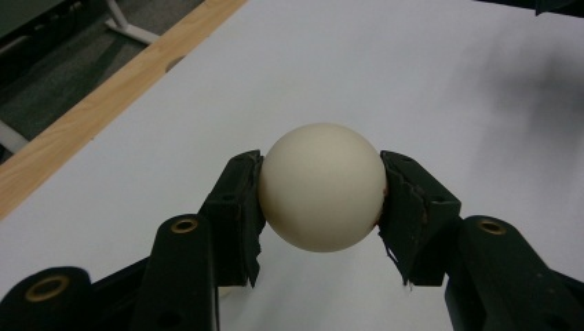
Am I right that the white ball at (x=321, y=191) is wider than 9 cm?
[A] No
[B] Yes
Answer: [A]
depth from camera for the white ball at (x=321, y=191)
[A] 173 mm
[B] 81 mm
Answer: [B]
